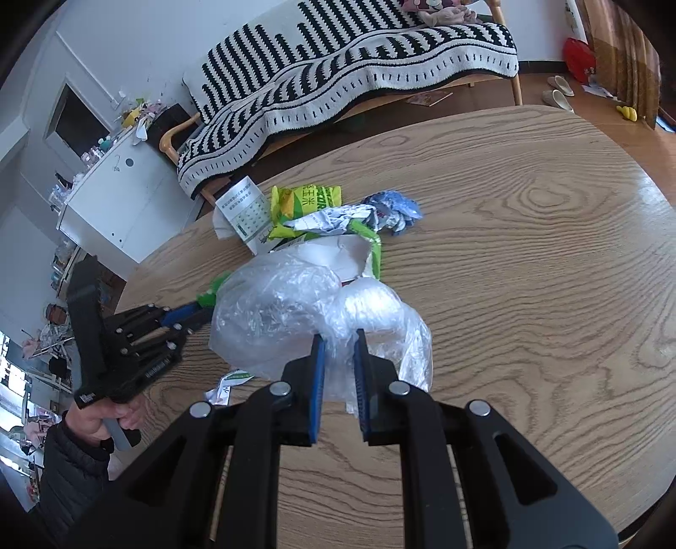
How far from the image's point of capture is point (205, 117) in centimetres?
124.7

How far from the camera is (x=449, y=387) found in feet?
0.509

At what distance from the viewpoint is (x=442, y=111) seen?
1.106 meters

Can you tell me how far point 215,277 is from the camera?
0.350 metres

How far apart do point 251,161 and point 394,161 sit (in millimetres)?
920

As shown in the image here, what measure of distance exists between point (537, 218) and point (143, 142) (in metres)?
2.069

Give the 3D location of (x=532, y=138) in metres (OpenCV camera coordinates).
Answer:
(0.243, -0.174, 0.223)

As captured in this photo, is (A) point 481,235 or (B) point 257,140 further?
(B) point 257,140

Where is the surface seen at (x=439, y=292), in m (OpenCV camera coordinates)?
(0.079, 0.012, 0.195)

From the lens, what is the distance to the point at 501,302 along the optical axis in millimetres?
166

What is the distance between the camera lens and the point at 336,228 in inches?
7.90

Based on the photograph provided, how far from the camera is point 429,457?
0.048 metres

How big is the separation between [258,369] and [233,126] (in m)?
1.117

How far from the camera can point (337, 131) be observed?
1.406 metres

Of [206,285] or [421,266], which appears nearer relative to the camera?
[421,266]

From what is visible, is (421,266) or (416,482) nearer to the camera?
(416,482)

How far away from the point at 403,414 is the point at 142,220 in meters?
1.752

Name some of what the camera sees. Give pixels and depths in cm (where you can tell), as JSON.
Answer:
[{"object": "round wooden table", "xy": [527, 262], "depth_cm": 16.9}, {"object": "black-and-white patterned blanket", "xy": [338, 76], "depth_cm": 73.0}, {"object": "white cabinet", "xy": [123, 198], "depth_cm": 110.6}, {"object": "wooden-framed sofa", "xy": [505, 25]}]
